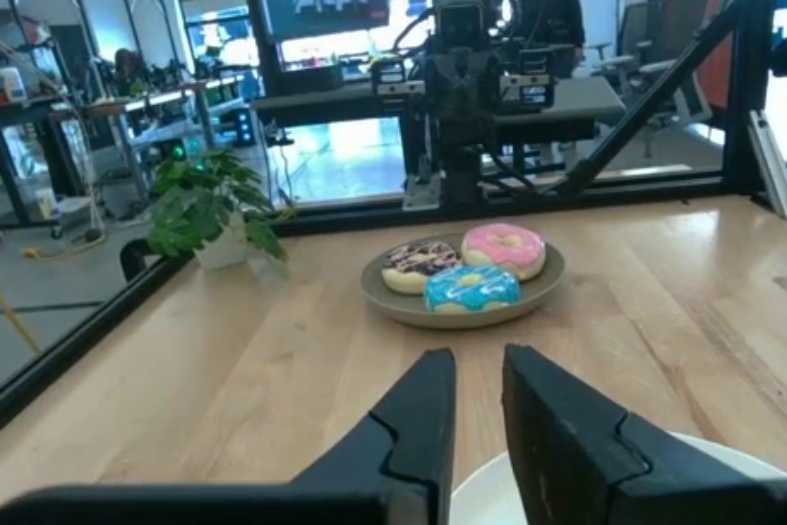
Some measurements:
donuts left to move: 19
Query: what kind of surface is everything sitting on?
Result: a light wooden tabletop
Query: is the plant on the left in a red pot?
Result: no, the plant's pot is white.
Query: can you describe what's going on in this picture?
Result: a black two-fingered gripper is reaching over a wooden table, with part of a white plate under it and a plate of three frosted donuts further back. a leafy green plant in a white pot sits near the left edge of the table. behind it there's a black frame with some equipment, and a workspace with desks, chairs and big windows.
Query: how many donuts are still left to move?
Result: there are 19 donuts left to move.
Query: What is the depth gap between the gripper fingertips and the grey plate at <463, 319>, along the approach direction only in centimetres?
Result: Looks like 30.3 centimeters.
